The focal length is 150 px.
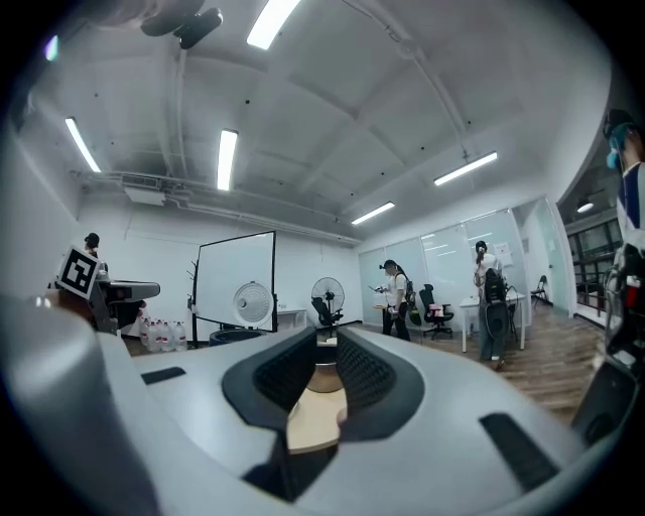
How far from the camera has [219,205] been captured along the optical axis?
2.976 m

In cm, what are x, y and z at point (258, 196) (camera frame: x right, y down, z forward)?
(-138.3, -117.5, 276.0)

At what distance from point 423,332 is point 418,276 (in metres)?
1.343

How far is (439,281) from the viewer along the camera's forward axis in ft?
9.974

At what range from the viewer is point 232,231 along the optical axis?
3.245 meters

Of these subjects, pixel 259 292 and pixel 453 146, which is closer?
pixel 259 292

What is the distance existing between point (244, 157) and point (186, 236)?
2.107m

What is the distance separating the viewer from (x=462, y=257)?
2699 millimetres

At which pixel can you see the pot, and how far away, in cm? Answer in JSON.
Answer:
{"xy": [325, 380], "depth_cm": 47.9}

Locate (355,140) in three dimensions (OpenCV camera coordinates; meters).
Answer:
(0.514, -2.160, 2.449)

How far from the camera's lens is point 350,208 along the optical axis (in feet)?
14.477

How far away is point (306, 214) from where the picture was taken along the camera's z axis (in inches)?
171.04

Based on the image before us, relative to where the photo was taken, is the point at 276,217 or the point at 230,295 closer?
the point at 230,295

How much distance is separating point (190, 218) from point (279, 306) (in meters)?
2.976

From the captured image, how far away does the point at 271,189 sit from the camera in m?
3.660

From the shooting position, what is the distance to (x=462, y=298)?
256.1 cm

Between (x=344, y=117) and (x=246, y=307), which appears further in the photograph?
(x=344, y=117)

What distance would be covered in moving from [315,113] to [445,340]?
4.654 metres
